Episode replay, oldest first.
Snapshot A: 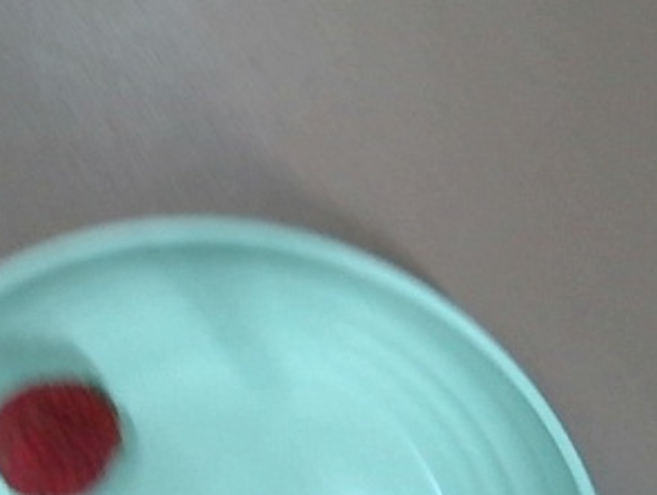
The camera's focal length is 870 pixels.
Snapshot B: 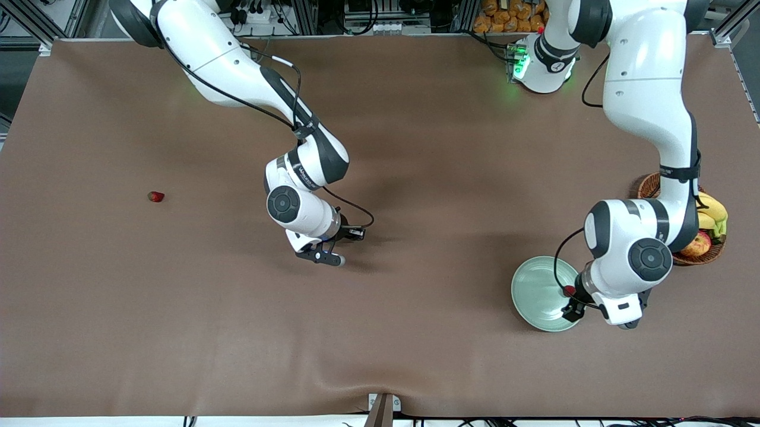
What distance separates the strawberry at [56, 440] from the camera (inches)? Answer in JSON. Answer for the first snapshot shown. {"value_in": 7.5}
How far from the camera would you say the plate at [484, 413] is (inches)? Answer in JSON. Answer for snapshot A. {"value_in": 8.5}
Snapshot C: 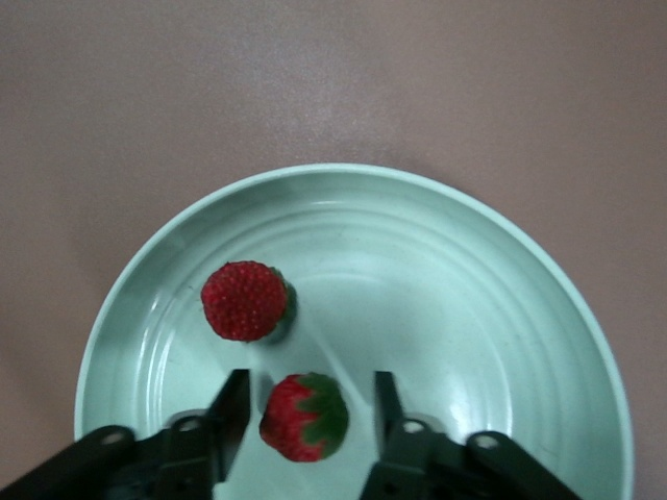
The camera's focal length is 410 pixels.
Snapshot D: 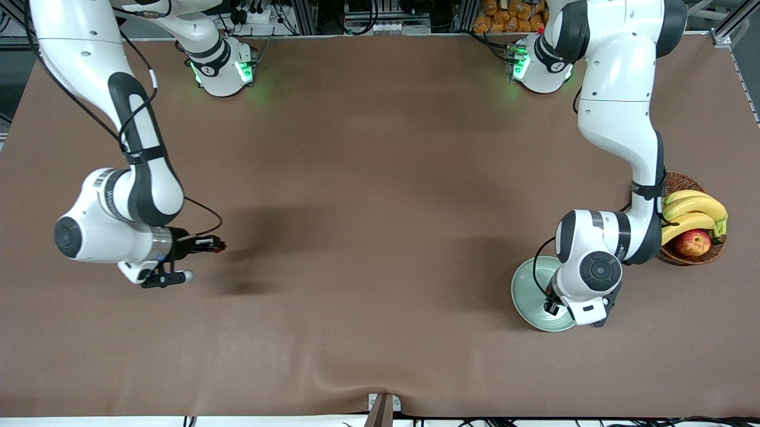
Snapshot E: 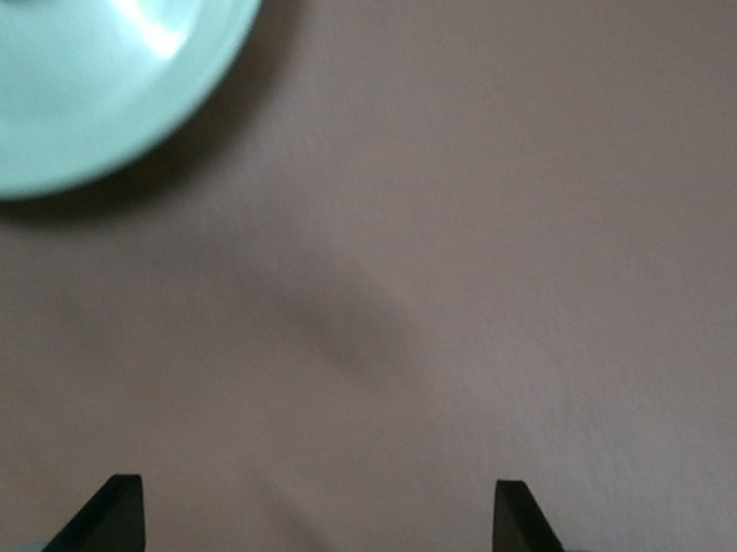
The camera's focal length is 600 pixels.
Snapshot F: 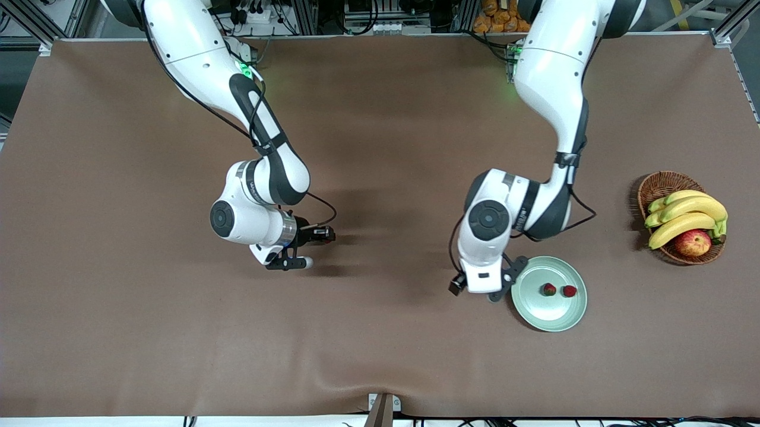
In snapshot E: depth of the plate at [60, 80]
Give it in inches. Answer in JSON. {"value_in": 8.7}
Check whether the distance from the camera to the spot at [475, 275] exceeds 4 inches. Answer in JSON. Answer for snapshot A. {"value": true}
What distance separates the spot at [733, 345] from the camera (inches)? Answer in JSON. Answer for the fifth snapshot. {"value_in": 9.0}
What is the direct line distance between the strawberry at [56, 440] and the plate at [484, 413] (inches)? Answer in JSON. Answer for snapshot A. {"value_in": 4.0}
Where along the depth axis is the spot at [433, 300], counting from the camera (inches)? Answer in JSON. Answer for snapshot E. {"value_in": 9.0}
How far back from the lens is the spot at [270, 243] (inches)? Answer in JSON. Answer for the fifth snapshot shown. {"value_in": 8.9}
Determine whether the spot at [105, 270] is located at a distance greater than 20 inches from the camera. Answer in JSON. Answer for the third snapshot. {"value": false}
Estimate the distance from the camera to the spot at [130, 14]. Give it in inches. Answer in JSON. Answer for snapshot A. {"value_in": 8.6}
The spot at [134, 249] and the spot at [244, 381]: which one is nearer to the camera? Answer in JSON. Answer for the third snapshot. {"value": "spot at [244, 381]"}
